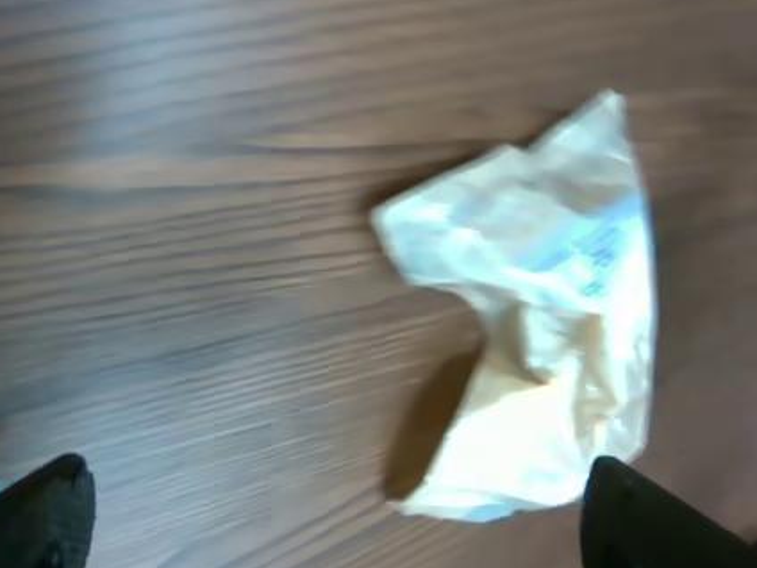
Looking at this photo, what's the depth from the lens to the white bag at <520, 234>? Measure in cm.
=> Roughly 22.2 cm.
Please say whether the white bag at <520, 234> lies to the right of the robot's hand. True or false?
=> True.
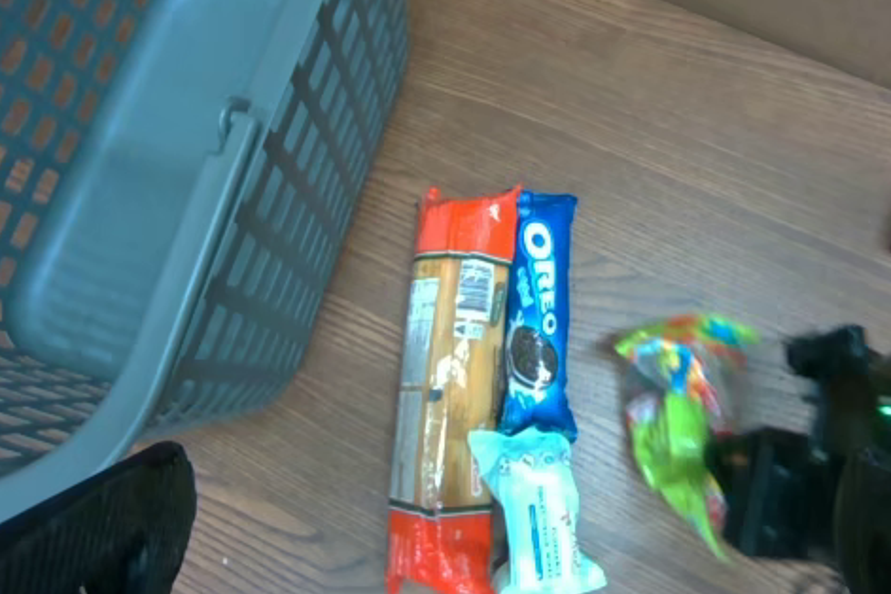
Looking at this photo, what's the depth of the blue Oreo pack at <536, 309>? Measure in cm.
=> Roughly 46.0 cm.
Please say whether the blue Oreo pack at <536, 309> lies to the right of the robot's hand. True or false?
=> True.
